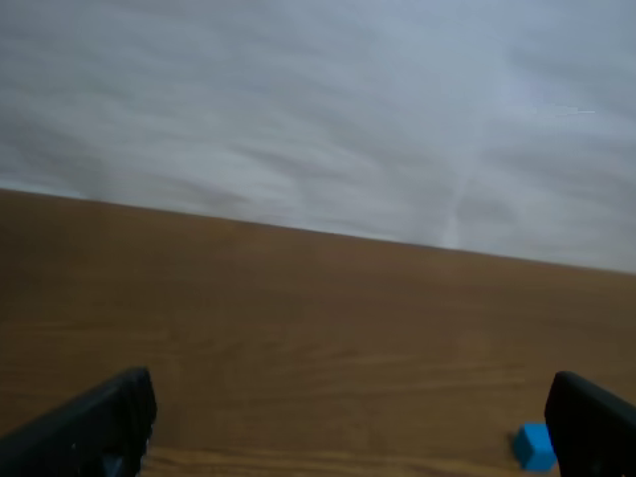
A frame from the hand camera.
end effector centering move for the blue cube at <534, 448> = 14.7 centimeters right, 24.2 centimeters down
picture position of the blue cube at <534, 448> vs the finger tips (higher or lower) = lower
